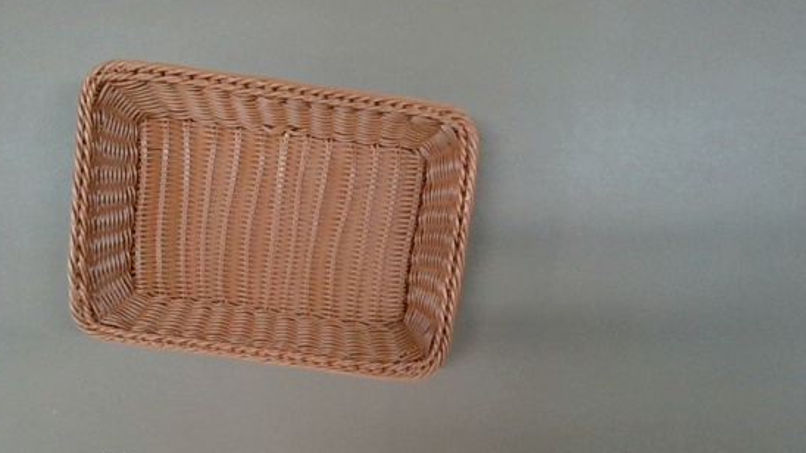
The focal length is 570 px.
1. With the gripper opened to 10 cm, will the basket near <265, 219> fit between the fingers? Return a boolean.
false
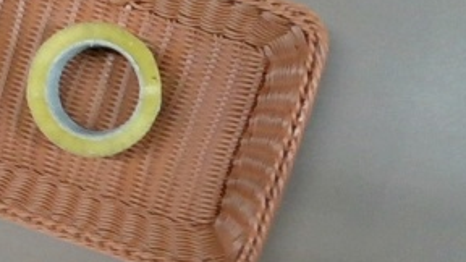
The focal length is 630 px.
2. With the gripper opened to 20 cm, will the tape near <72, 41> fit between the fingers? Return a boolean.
true
